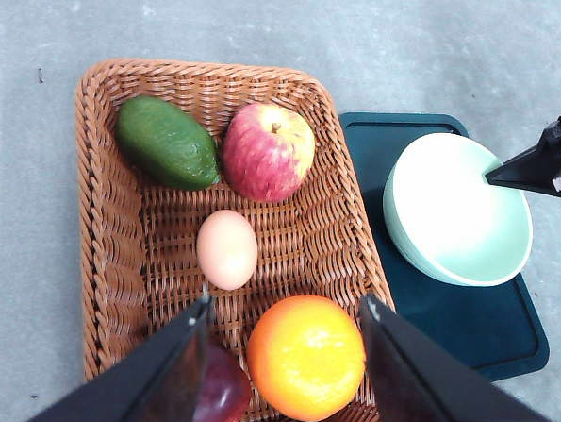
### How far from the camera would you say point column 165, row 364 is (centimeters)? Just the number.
8.9

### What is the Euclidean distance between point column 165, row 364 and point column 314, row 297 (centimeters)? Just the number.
21.0

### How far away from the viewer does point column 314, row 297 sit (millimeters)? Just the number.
292

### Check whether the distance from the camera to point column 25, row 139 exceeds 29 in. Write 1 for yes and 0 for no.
0

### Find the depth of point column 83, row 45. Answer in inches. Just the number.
15.4

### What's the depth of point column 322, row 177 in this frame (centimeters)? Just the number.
35.3

